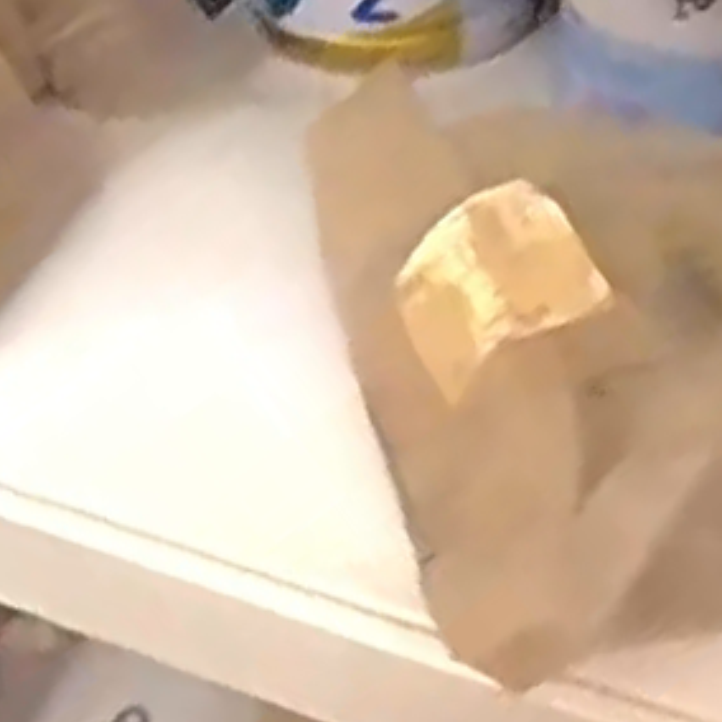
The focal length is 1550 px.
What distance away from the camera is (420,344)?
43.5 centimetres

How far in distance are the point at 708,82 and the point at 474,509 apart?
205mm

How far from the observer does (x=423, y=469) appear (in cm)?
42.8

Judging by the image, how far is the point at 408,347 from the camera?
43.9 cm

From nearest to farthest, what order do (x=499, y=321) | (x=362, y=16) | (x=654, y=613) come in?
1. (x=654, y=613)
2. (x=499, y=321)
3. (x=362, y=16)

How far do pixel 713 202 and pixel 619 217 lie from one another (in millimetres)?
29

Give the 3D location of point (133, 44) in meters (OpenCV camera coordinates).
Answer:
(-0.090, -0.126, 0.617)

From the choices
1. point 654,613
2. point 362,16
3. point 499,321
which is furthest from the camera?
point 362,16

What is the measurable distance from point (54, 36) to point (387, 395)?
239 mm

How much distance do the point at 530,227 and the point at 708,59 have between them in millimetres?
138

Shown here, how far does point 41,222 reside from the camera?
0.56 m

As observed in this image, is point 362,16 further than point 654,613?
Yes

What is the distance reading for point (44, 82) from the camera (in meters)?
0.61

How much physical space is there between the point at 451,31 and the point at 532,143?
177 mm

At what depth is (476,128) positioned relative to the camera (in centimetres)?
46.7

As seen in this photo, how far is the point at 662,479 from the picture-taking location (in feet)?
1.15

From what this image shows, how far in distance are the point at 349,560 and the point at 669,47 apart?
22.2 centimetres

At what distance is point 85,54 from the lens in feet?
2.00

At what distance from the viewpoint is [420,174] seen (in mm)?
468

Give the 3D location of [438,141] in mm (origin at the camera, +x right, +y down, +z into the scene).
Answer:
(24, -67, 468)

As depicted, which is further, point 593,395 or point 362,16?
point 362,16

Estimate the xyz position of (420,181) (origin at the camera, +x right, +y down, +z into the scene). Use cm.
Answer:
(1.8, -5.4, 46.6)
